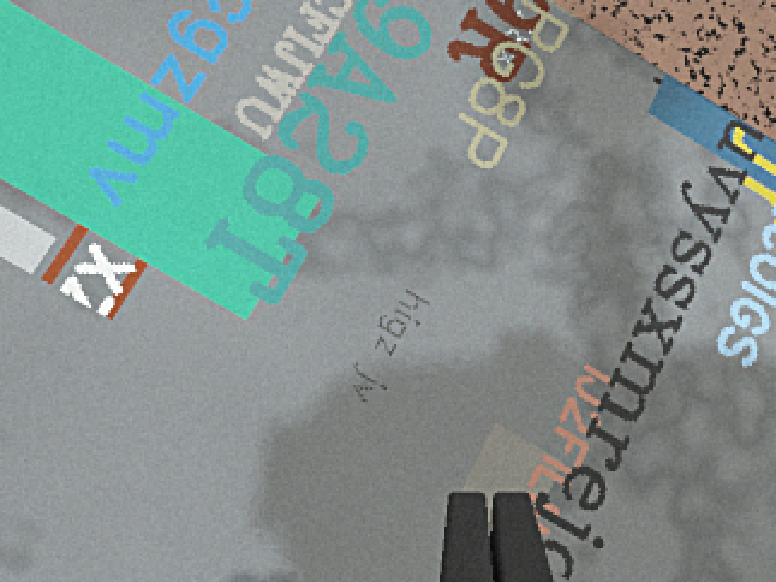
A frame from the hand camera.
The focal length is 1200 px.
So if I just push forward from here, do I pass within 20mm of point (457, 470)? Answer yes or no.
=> no
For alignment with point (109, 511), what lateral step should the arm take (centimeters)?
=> left by 6.1cm
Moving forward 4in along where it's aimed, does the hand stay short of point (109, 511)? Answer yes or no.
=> no
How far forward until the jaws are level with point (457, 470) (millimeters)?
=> 68mm
